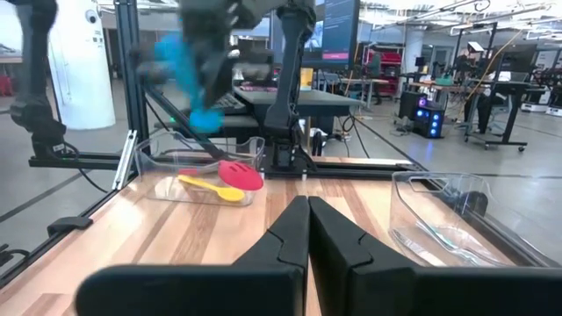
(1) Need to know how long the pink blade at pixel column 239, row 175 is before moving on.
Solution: Maybe 0.08 metres.
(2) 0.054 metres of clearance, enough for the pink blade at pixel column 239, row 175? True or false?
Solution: True.
